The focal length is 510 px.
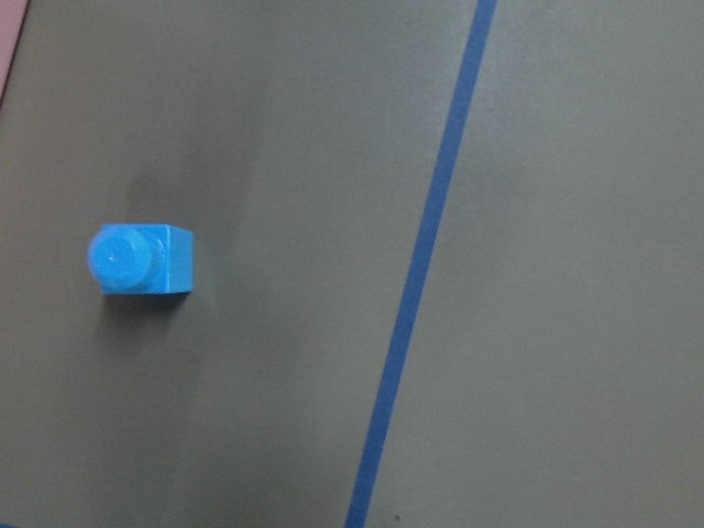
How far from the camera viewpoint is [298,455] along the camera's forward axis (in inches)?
10.52

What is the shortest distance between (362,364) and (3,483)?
19.7cm

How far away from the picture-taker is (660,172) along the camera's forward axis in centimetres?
27.7

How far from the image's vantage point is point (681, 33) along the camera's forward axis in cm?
28.0

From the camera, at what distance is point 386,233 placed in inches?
10.71

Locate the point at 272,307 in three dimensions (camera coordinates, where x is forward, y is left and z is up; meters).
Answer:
(0.269, 0.043, -0.024)

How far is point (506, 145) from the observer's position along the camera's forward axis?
0.903ft

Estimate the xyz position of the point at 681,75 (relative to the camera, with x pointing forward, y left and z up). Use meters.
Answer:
(0.279, -0.181, 0.103)

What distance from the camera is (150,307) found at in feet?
0.880

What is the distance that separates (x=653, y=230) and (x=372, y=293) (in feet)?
0.514

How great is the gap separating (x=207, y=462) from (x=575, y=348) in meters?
0.204

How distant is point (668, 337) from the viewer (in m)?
0.274

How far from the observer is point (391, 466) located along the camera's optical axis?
0.880 ft

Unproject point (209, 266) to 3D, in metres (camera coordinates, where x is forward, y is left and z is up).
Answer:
(0.269, 0.076, -0.002)

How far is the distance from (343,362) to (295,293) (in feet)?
0.147

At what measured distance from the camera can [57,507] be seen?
0.263 metres

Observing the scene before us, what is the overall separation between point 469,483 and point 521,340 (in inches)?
3.17

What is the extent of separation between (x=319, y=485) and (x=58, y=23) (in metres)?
0.283
